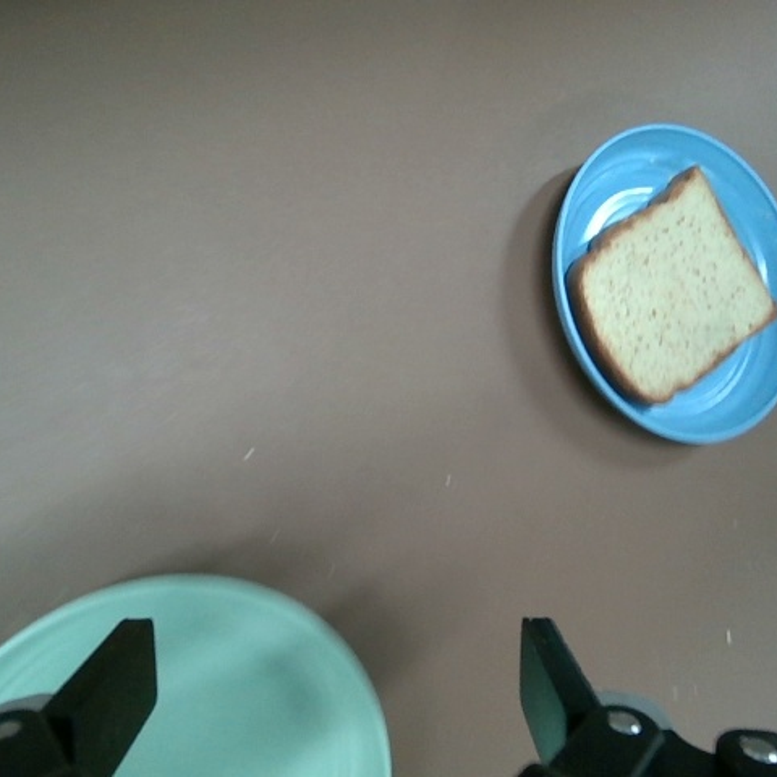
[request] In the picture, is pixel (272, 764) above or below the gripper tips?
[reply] Below
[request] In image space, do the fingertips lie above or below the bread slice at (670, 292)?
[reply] Below
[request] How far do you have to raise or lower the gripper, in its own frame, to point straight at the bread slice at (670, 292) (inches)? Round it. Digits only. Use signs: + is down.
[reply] -4
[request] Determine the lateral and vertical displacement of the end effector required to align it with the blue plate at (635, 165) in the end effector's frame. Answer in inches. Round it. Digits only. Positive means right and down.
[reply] +7, -7
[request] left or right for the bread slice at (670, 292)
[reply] right
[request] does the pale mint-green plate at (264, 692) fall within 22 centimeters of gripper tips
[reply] Yes
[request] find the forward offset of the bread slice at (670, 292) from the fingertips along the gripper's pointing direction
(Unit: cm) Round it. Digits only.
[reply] 22
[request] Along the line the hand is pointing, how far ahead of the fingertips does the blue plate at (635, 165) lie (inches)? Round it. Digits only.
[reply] 10
